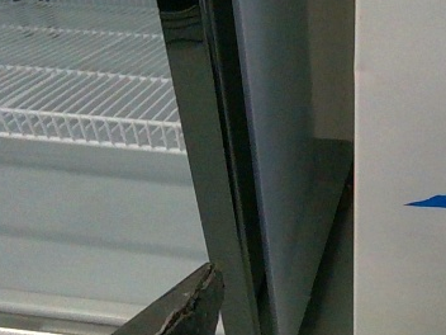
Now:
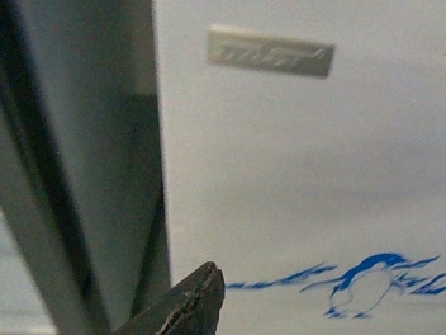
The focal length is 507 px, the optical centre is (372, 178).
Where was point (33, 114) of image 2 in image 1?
[256, 247]
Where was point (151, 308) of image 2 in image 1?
on the gripper
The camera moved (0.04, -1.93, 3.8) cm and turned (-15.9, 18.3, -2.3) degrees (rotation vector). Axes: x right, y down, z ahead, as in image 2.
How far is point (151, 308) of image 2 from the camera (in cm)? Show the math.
In image 1: it moves with the camera, so can't triangulate
Depth by eye ≈ 8.3 cm
